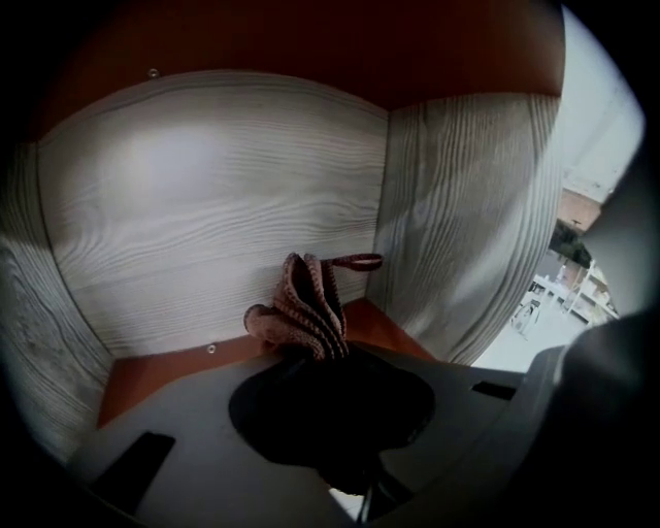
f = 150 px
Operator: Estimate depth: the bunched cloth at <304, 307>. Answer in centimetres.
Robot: 9.2 centimetres
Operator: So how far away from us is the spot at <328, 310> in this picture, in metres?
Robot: 0.096 metres
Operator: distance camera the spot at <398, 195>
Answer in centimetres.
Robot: 12.3 centimetres
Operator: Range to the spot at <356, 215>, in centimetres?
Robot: 13.7 centimetres
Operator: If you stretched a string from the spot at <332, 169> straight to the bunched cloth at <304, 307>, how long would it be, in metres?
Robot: 0.102 metres
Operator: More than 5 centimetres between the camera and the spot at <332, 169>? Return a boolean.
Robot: true
